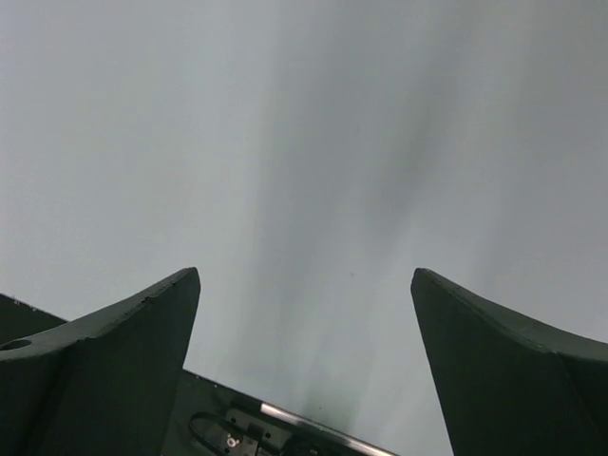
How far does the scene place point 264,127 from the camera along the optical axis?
1.106 feet

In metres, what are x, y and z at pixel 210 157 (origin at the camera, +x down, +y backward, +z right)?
(-0.070, -0.357, -0.094)

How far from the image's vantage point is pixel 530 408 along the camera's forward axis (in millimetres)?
71

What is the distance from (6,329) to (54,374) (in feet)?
1.778

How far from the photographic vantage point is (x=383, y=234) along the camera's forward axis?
327mm

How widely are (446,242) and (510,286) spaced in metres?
0.063

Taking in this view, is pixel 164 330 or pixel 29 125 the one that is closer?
pixel 164 330

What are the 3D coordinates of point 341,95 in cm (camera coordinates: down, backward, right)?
(-11.4, -31.4, 2.8)

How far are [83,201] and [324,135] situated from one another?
280 millimetres

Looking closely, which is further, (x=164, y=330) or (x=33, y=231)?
(x=33, y=231)

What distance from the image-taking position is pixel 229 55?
1.095ft

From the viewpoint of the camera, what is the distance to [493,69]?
0.929ft

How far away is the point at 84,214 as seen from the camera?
409 mm

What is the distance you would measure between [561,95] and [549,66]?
2.3 centimetres

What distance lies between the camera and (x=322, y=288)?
1.154 feet

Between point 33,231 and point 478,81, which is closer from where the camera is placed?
point 478,81

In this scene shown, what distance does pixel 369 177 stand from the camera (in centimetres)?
32.1
